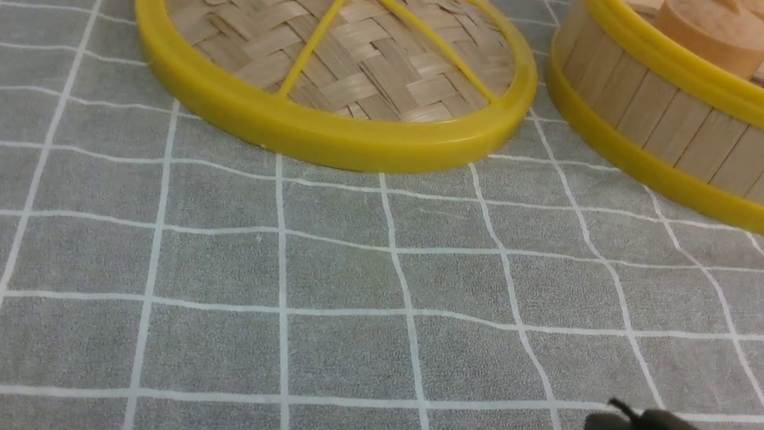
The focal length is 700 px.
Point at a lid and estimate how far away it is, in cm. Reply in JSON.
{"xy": [336, 131], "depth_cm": 30.8}
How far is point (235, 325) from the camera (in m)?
0.244
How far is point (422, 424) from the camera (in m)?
0.232
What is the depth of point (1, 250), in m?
0.245
